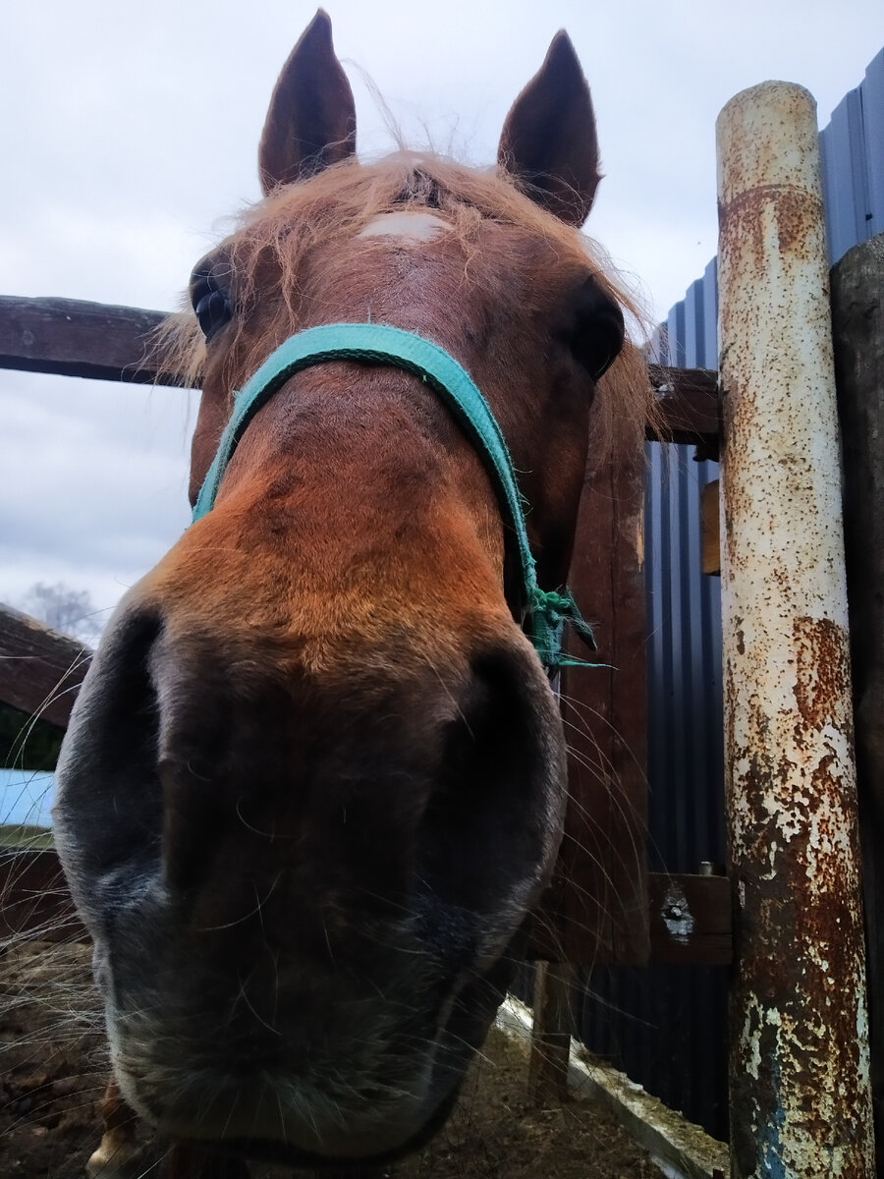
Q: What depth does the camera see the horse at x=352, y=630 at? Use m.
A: 0.479m
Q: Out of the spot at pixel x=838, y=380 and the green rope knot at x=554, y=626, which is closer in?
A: the green rope knot at x=554, y=626
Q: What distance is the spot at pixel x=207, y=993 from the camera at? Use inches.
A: 18.5in
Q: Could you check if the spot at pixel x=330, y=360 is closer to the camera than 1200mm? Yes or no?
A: yes
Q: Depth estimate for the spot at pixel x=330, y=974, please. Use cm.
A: 46.7cm
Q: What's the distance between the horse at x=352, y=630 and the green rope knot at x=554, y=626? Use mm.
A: 316mm
